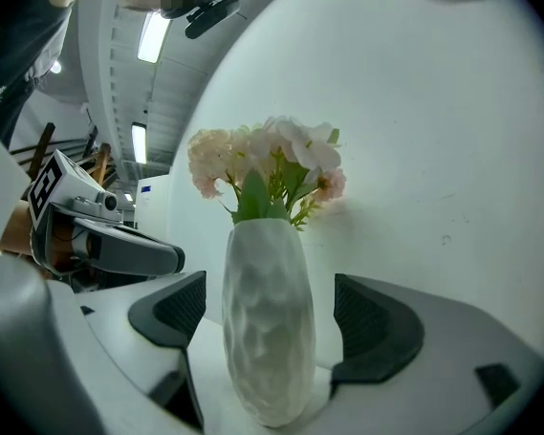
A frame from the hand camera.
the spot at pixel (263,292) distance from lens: 7.9 centimeters
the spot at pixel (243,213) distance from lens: 9.8 centimeters
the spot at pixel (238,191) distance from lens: 10.0 centimeters
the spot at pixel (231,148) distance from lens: 8.5 centimeters
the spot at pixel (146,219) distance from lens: 213.4 centimeters
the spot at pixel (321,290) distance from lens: 15.4 centimeters
